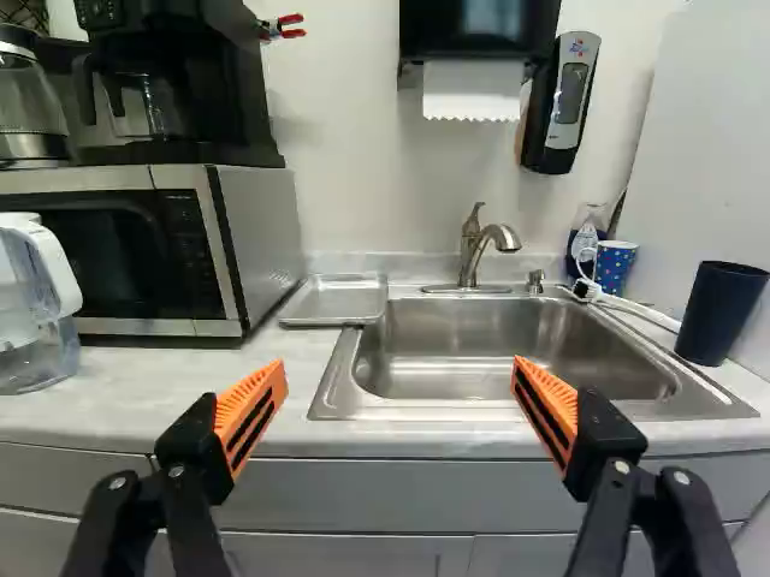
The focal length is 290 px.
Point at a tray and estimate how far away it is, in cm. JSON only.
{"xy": [333, 299], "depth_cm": 80.5}
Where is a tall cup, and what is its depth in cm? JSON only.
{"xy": [720, 319], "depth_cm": 45.4}
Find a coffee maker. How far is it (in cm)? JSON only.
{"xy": [181, 126], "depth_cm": 55.1}
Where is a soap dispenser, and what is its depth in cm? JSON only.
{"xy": [569, 103], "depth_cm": 67.1}
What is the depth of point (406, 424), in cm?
38.2
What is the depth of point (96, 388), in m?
0.443
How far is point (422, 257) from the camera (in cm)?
89.6
